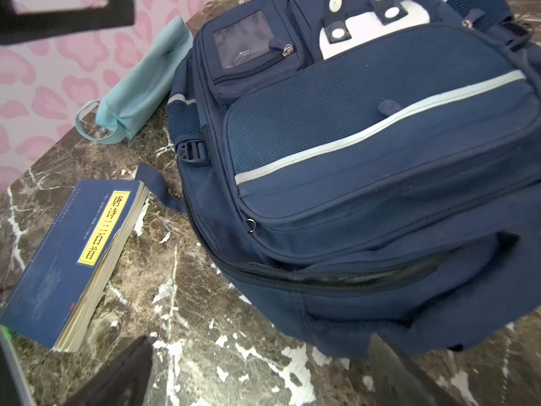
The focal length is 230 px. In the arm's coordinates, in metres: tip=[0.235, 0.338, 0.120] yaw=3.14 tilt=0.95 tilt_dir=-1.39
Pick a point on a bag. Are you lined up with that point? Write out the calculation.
Bag: at (130, 103)
Going straight down, the gripper lands at: (285, 328)
Gap right in the picture ~ -0.210 m
Gap up in the picture ~ 0.273 m
Picture right, in the arm's axes = (cos(yaw), sin(yaw)) = (cos(3.14), sin(3.14)) = (-1.000, 0.002)
Picture up, in the arm's axes = (-sin(yaw), cos(yaw)) = (-0.002, -1.000)
Move = gap right * picture right + gap up * picture up = -0.210 * (-1.000, 0.002) + 0.273 * (-0.002, -1.000) = (0.209, -0.273) m
Target = tip + move = (0.235, 0.338) + (0.209, -0.273) = (0.444, 0.065) m
Length of the move = sqrt(0.209**2 + (-0.273)**2) = 0.344 m
Lined up (within 0.02 m)? 0.344 >= 0.02, so no
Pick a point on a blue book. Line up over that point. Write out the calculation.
Blue book: at (48, 309)
Going straight down, the gripper lands at: (285, 328)
Gap right in the picture ~ -0.265 m
Gap up in the picture ~ 0.019 m
Picture right, in the arm's axes = (cos(yaw), sin(yaw)) = (cos(3.14), sin(3.14)) = (-1.000, 0.002)
Picture up, in the arm's axes = (-sin(yaw), cos(yaw)) = (-0.002, -1.000)
Move = gap right * picture right + gap up * picture up = -0.265 * (-1.000, 0.002) + 0.019 * (-0.002, -1.000) = (0.265, -0.020) m
Target = tip + move = (0.235, 0.338) + (0.265, -0.020) = (0.500, 0.318) m
Length of the move = sqrt(0.265**2 + (-0.020)**2) = 0.266 m
Lined up before the move (within 0.02 m)? 0.266 >= 0.02, so no
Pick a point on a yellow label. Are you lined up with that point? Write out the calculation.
Yellow label: at (107, 222)
Going straight down, the gripper lands at: (285, 328)
Gap right in the picture ~ -0.223 m
Gap up in the picture ~ 0.113 m
Picture right, in the arm's axes = (cos(yaw), sin(yaw)) = (cos(3.14), sin(3.14)) = (-1.000, 0.002)
Picture up, in the arm's axes = (-sin(yaw), cos(yaw)) = (-0.002, -1.000)
Move = gap right * picture right + gap up * picture up = -0.223 * (-1.000, 0.002) + 0.113 * (-0.002, -1.000) = (0.223, -0.113) m
Target = tip + move = (0.235, 0.338) + (0.223, -0.113) = (0.458, 0.225) m
Length of the move = sqrt(0.223**2 + (-0.113)**2) = 0.250 m
Lined up (within 0.02 m)? 0.250 >= 0.02, so no
